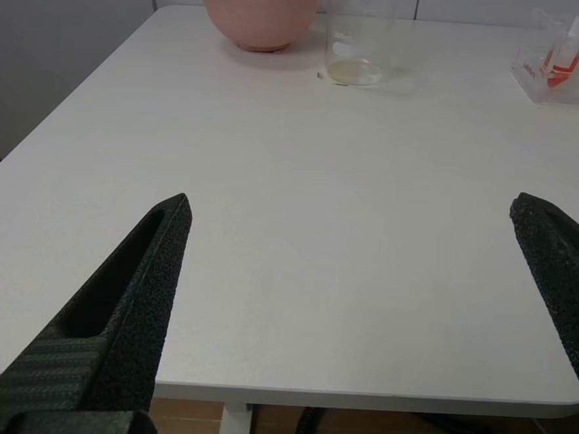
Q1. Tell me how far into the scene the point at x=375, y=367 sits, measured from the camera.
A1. 22.9 cm.

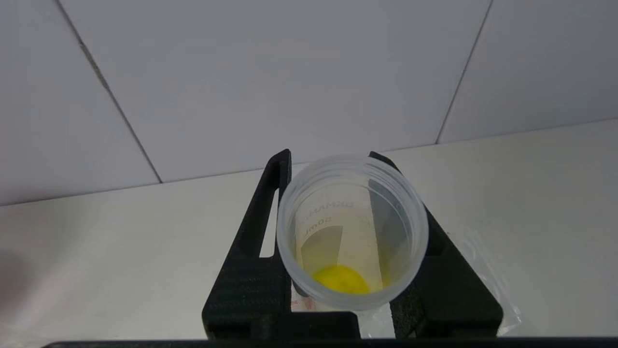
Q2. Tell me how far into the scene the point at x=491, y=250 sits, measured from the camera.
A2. 35.4 cm.

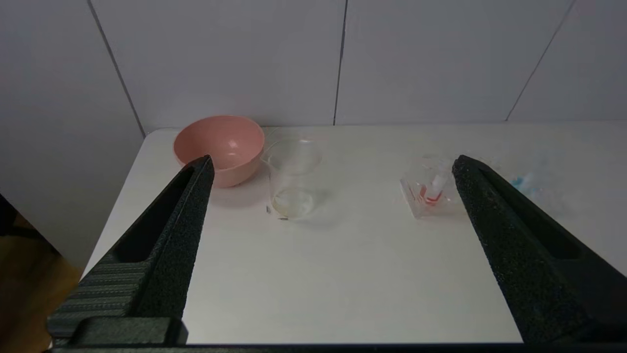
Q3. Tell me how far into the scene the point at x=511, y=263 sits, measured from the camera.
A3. 8.5 cm.

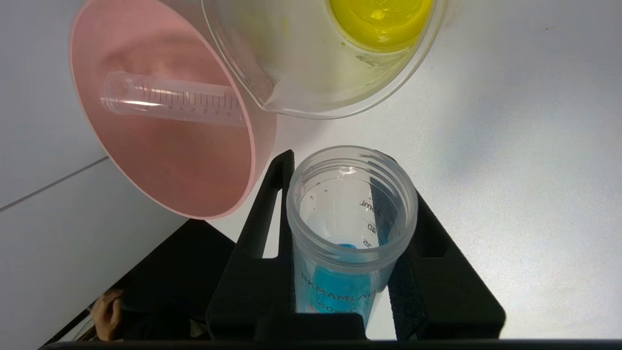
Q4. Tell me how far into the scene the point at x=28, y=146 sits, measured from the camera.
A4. 28.3 cm.

